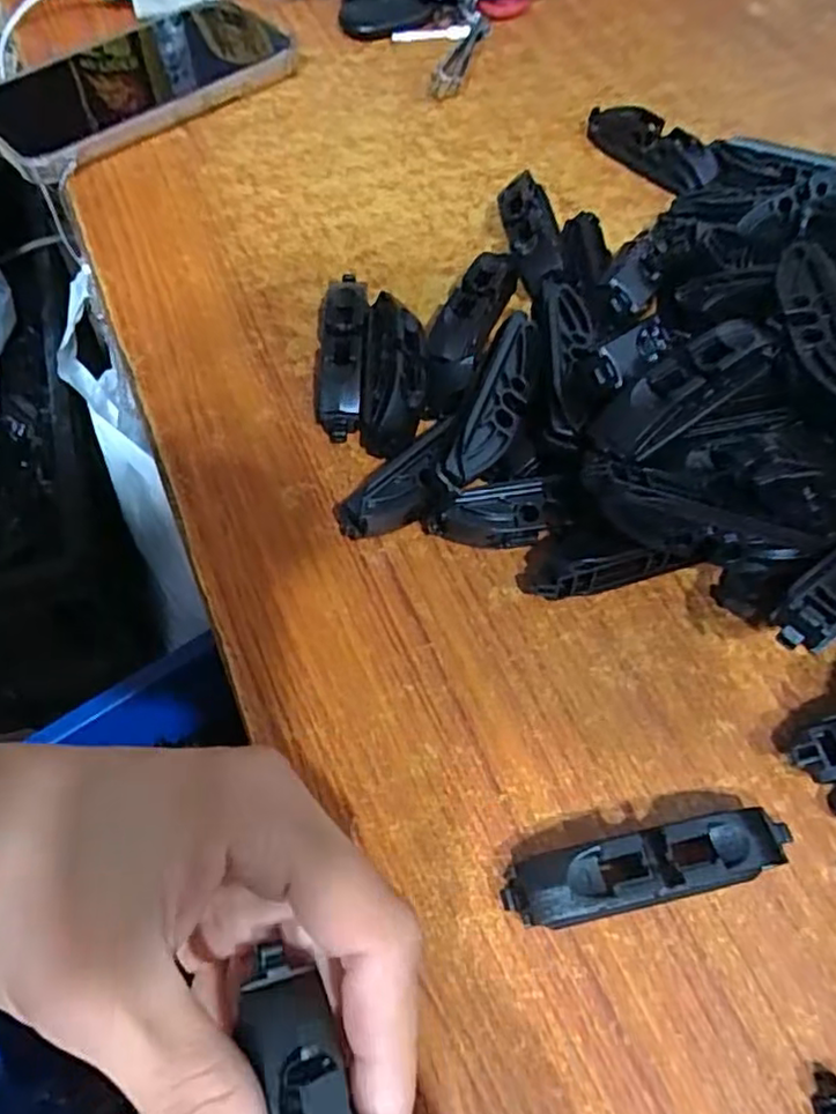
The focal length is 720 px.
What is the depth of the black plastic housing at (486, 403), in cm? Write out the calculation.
Edges: (531, 319), (453, 490)
True size ≈ 6.5 cm
Size in the image = √((531 - 453)² + (490 - 319)²) = 188 px
Depth = focal length × true size / size in the image = 720 × 6.5 / 188 = 24.9 cm
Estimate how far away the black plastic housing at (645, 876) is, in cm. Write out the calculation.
Edges: (501, 902), (788, 832)
True size ≈ 7.9 cm
Size in the image = √((788 - 501)² + (902 - 832)²) = 295 px
Depth = focal length × true size / size in the image = 720 × 7.9 / 295 = 19.3 cm
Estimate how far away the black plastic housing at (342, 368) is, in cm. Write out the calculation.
Edges: (347, 275), (333, 442)
True size ≈ 6.7 cm
Size in the image = √((347 - 333)² + (442 - 275)²) = 168 px
Depth = focal length × true size / size in the image = 720 × 6.7 / 168 = 28.7 cm
